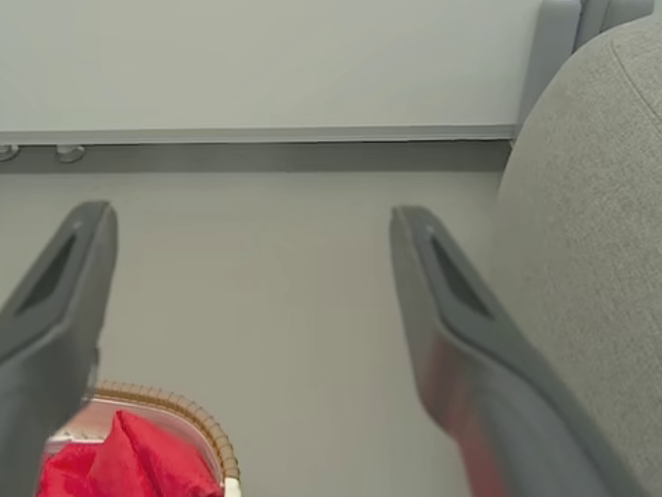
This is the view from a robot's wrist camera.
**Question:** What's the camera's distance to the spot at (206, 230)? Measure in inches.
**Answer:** It's about 30.8 inches away.

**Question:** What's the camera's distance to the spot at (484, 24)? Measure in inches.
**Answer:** It's about 28.2 inches away.

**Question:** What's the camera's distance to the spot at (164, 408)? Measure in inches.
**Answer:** It's about 17.7 inches away.

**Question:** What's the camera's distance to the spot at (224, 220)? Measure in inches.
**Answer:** It's about 31.2 inches away.

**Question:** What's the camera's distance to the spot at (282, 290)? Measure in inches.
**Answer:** It's about 28.3 inches away.

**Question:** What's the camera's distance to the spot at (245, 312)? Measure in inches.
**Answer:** It's about 27.5 inches away.

